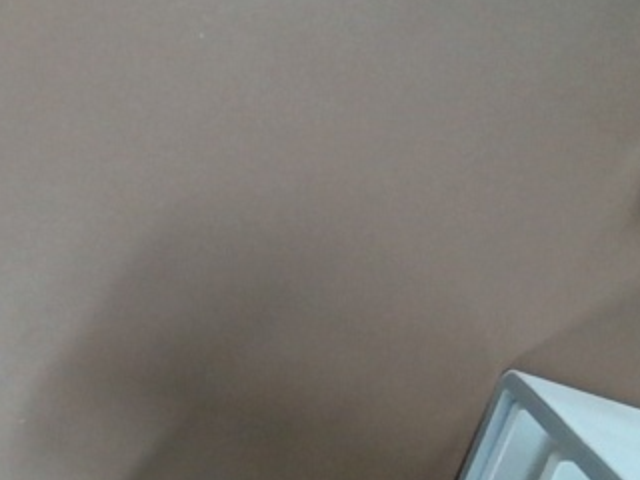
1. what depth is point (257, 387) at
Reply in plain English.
Point (257, 387) lies at roughly 47.1 cm from the camera.
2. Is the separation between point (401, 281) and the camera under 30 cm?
no
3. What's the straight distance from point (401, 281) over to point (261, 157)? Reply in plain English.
The distance of point (401, 281) from point (261, 157) is about 11.0 cm.
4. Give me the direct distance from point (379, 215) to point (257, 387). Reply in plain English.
Point (257, 387) lies at a distance from point (379, 215) of about 12.7 cm.
